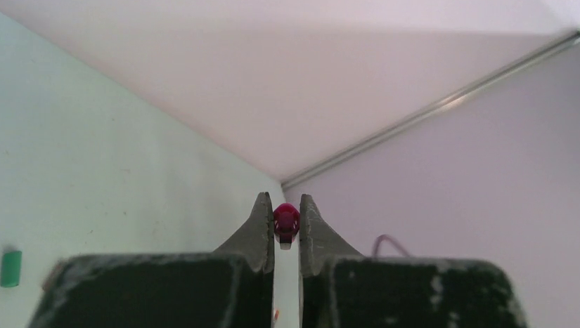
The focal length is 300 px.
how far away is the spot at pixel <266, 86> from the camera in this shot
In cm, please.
63.9 centimetres

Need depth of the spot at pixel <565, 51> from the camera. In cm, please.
78.9 centimetres

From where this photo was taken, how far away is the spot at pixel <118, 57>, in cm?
49.4 centimetres

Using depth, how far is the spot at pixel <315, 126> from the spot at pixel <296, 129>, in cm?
5.4 centimetres

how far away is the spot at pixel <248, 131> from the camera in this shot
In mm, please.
749 millimetres

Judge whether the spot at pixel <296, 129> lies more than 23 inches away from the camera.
yes

